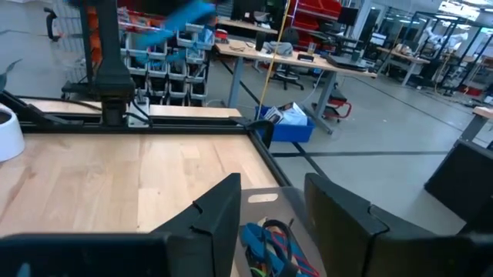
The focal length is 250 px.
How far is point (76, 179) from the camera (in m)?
0.470
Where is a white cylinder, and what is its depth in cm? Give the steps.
Pixel: (11, 134)
Edges: (12, 111), (12, 158)
Apparent size = 158 - 111 = 47 px
Real size ≈ 9.1 cm
Distance from the camera = focal length × real size / apparent size = 250 × 9.1 / 47 = 48.4 cm
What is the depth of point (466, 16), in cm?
474.7
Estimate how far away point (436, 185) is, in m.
2.196
